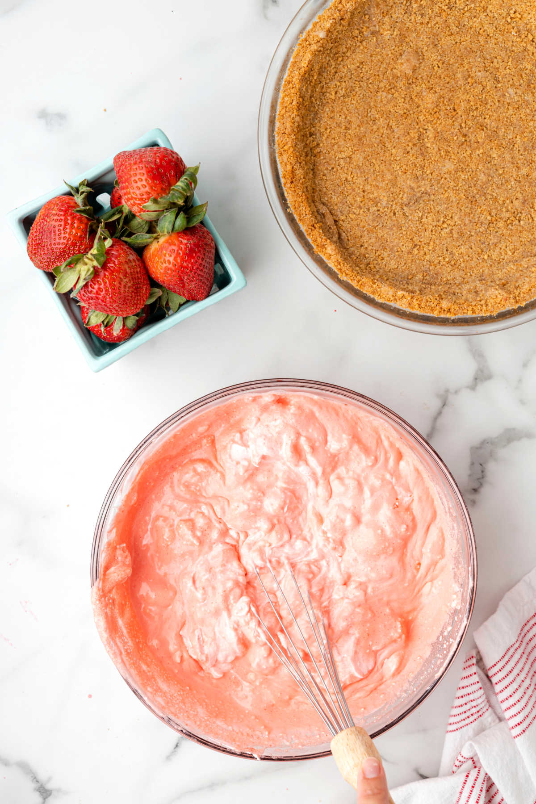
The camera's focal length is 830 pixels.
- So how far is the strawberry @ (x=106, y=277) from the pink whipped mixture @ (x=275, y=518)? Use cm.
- About 20.6cm.
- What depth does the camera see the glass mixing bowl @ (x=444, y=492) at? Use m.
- The depth is 0.576m.
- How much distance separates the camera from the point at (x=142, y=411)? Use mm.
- That's 619mm.
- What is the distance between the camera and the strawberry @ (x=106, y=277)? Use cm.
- The depth is 51.7cm.
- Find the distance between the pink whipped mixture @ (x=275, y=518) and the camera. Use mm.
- The depth is 591mm.
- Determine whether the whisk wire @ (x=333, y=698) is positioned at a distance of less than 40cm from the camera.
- nope
